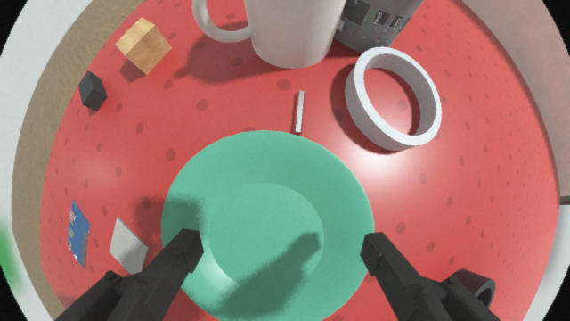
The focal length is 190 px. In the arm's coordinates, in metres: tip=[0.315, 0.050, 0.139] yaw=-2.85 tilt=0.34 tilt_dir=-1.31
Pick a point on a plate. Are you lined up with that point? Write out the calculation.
Plate: at (270, 227)
Spot straight below the gripper: (281, 228)
Offset right in the image ≈ -0.008 m
Offset up in the image ≈ 0.000 m
Image right, in the arm's axes = (cos(yaw), sin(yaw)) = (cos(-2.85), sin(-2.85)) = (-0.958, -0.287)
Image up, in the arm's axes = (-sin(yaw), cos(yaw)) = (0.287, -0.958)
Move = offset right × image right + offset up × image up = -0.008 × (-0.958, -0.287) + 0.000 × (0.287, -0.958) = (0.008, 0.002) m
Target = tip + move = (0.315, 0.050) + (0.008, 0.002) = (0.323, 0.052) m
Length of the move = √(0.008² + 0.002²) = 0.008 m
Lined up (within 0.02 m)? 0.008 < 0.02, so yes
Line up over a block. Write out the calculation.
Block: at (143, 45)
Spot straight below the gripper: (281, 228)
Offset right in the image ≈ -0.134 m
Offset up in the image ≈ 0.155 m
Image right, in the arm's axes = (cos(yaw), sin(yaw)) = (cos(-2.85), sin(-2.85)) = (-0.958, -0.287)
Image up, in the arm's axes = (-sin(yaw), cos(yaw)) = (0.287, -0.958)
Move = offset right × image right + offset up × image up = -0.134 × (-0.958, -0.287) + 0.155 × (0.287, -0.958) = (0.173, -0.110) m
Target = tip + move = (0.315, 0.050) + (0.173, -0.110) = (0.488, -0.060) m
Length of the move = √(0.173² + (-0.110)²) = 0.205 m
Already lined up (within 0.02 m)? 0.205 ≥ 0.02, so no
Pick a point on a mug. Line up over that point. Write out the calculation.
Mug: at (281, 29)
Spot straight below the gripper: (281, 228)
Offset right in the image ≈ -0.002 m
Offset up in the image ≈ 0.132 m
Image right, in the arm's axes = (cos(yaw), sin(yaw)) = (cos(-2.85), sin(-2.85)) = (-0.958, -0.287)
Image up, in the arm's axes = (-sin(yaw), cos(yaw)) = (0.287, -0.958)
Move = offset right × image right + offset up × image up = -0.002 × (-0.958, -0.287) + 0.132 × (0.287, -0.958) = (0.040, -0.126) m
Target = tip + move = (0.315, 0.050) + (0.040, -0.126) = (0.355, -0.076) m
Length of the move = √(0.040² + (-0.126)²) = 0.132 m
Already lined up (within 0.02 m)? 0.132 ≥ 0.02, so no
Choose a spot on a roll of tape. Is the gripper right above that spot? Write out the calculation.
Roll of tape: at (370, 118)
Spot straight below the gripper: (281, 228)
Offset right in the image ≈ 0.061 m
Offset up in the image ≈ 0.079 m
Image right, in the arm's axes = (cos(yaw), sin(yaw)) = (cos(-2.85), sin(-2.85)) = (-0.958, -0.287)
Image up, in the arm's axes = (-sin(yaw), cos(yaw)) = (0.287, -0.958)
Move = offset right × image right + offset up × image up = 0.061 × (-0.958, -0.287) + 0.079 × (0.287, -0.958) = (-0.036, -0.093) m
Target = tip + move = (0.315, 0.050) + (-0.036, -0.093) = (0.279, -0.043) m
Length of the move = √((-0.036)² + (-0.093)²) = 0.100 m
Lined up (within 0.02 m)? 0.100 ≥ 0.02, so no
